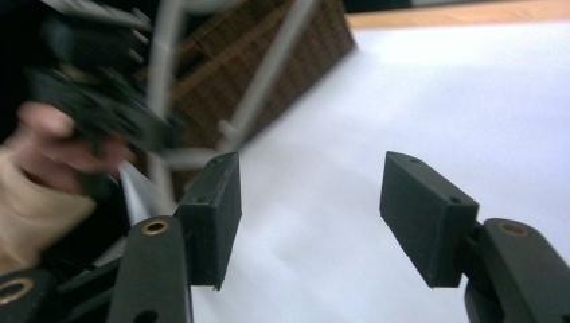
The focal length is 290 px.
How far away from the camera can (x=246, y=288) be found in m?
0.264

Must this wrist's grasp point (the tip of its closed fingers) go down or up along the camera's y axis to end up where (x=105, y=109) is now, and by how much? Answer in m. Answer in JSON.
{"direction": "up", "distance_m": 0.045}

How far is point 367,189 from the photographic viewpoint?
0.916ft

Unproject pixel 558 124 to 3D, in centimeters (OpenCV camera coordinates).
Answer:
(22.8, -3.0, 24.2)

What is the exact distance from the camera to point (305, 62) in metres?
0.429

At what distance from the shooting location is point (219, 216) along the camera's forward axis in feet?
0.249

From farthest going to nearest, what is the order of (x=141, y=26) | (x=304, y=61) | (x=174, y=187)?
(x=304, y=61) > (x=174, y=187) > (x=141, y=26)

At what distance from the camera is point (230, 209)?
9.0cm

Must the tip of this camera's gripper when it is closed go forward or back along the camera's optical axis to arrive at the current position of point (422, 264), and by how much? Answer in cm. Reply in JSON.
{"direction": "back", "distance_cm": 3.2}

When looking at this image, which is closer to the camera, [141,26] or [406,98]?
[141,26]

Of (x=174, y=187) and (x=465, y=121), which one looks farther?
(x=174, y=187)

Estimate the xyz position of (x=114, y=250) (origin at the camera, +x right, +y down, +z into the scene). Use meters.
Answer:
(-0.788, 0.418, 1.350)

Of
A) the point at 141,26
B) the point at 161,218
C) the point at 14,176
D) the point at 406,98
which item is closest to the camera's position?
the point at 161,218

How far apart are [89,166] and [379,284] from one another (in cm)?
25.7

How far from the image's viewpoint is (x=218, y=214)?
7.5cm

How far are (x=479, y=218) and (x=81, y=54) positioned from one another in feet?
1.047

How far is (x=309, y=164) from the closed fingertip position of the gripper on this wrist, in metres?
0.225

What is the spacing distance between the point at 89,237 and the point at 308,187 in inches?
52.81

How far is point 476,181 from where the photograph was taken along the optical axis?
0.238 metres

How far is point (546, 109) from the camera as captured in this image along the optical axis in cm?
25.5

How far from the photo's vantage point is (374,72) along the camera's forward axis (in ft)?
1.335

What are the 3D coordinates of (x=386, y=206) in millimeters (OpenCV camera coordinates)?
(38, 17, 107)

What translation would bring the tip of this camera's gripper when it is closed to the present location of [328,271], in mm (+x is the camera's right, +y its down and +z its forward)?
(28, 84, 129)

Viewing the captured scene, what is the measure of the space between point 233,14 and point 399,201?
2.062 ft

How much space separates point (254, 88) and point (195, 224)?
1.122 ft

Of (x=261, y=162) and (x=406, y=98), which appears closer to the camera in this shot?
(x=406, y=98)

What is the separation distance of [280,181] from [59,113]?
0.697ft
